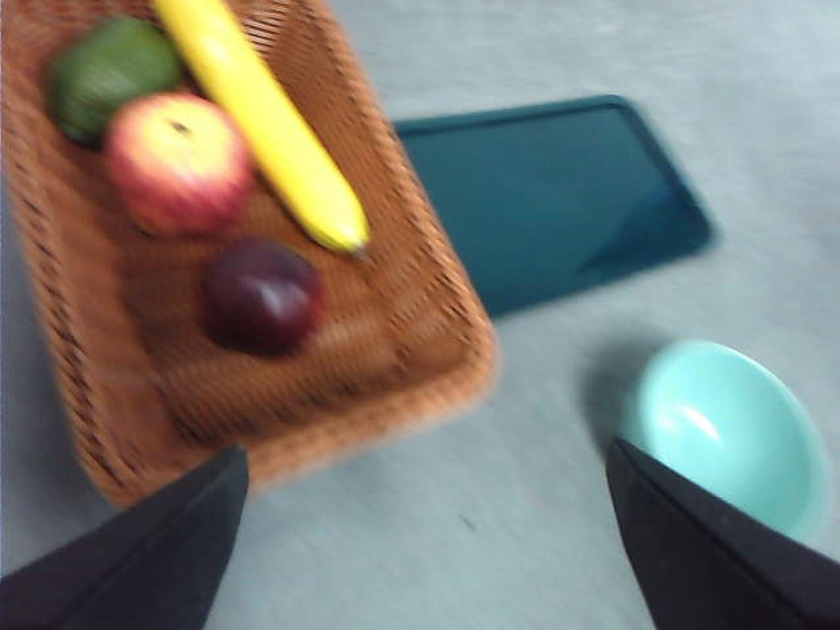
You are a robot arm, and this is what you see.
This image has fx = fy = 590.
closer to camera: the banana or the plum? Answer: plum
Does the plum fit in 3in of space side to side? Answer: yes
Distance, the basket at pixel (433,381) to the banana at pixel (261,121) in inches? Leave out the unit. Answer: 7.0
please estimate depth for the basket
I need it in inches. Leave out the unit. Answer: 11.9
